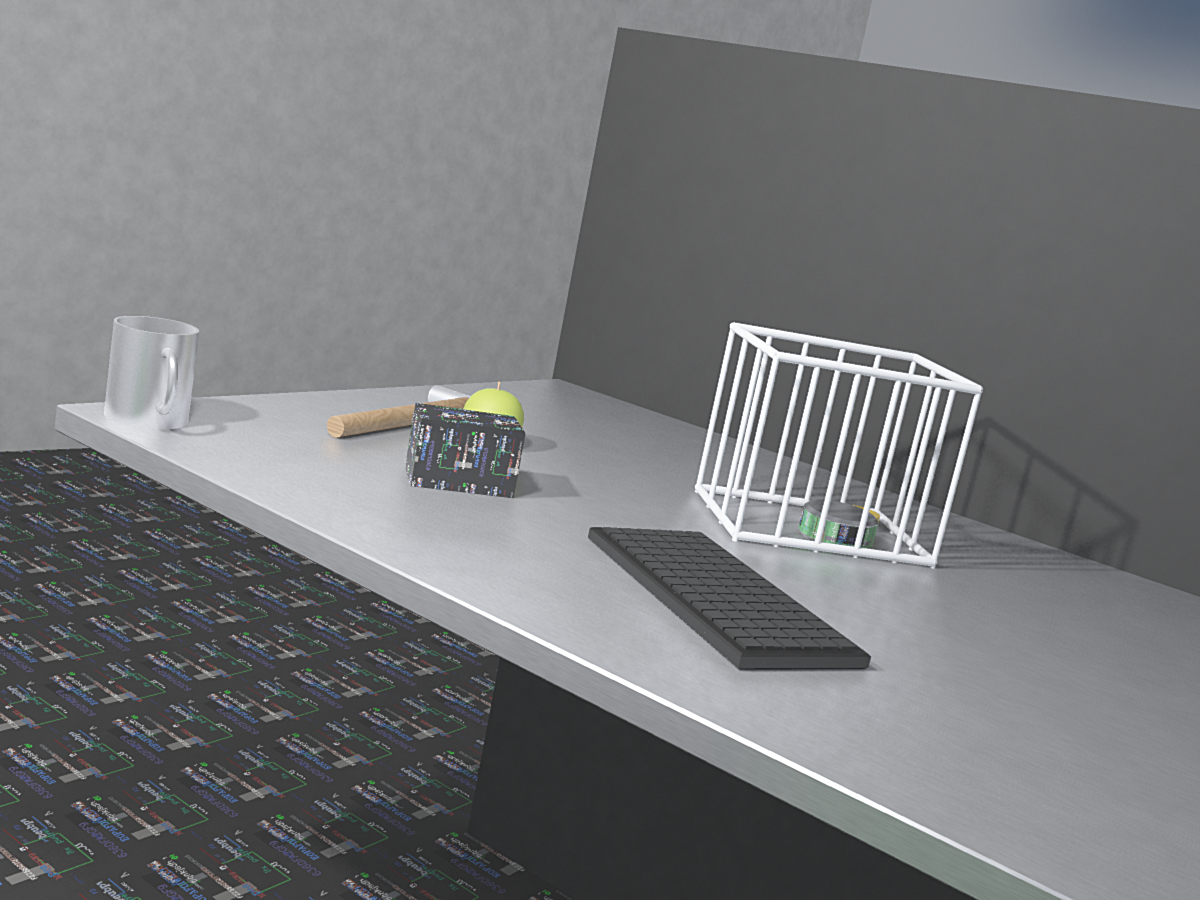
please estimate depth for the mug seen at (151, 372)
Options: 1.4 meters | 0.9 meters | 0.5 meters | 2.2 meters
1.4 meters
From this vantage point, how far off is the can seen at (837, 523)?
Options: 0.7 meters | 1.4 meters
1.4 meters
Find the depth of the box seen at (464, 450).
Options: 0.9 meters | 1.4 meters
1.4 meters
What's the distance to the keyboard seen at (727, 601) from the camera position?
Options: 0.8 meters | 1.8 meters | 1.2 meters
1.2 meters
